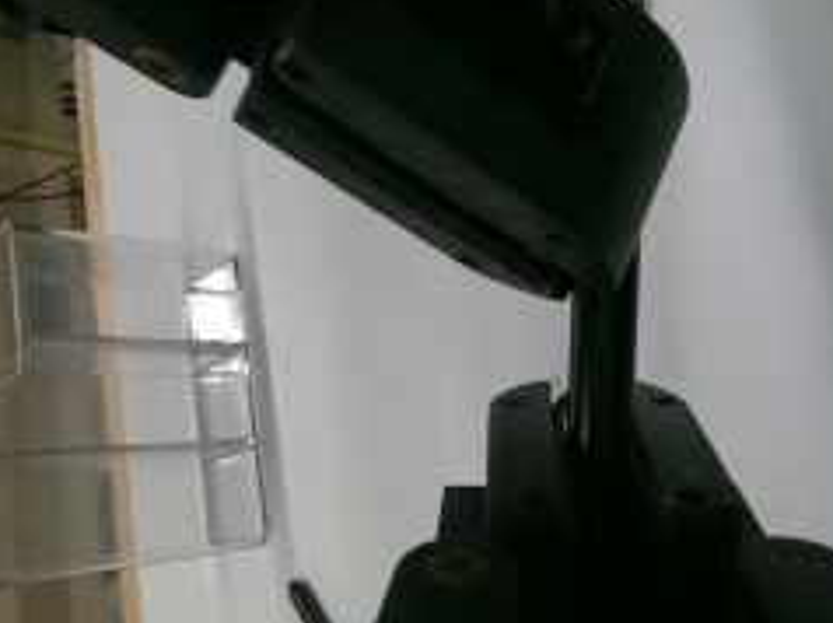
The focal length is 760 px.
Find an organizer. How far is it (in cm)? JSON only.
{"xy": [99, 446], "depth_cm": 27.3}
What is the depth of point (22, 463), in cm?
25.4
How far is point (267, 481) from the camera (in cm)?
31.6
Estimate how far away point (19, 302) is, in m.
0.264
